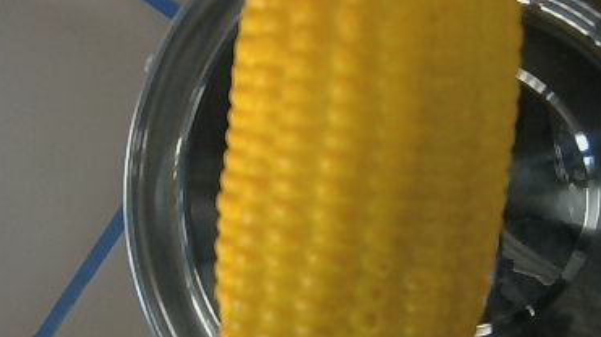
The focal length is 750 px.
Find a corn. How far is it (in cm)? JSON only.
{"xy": [375, 94], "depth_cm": 12.3}
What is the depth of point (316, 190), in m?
0.126
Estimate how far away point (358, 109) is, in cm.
12.3
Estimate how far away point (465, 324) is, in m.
0.134
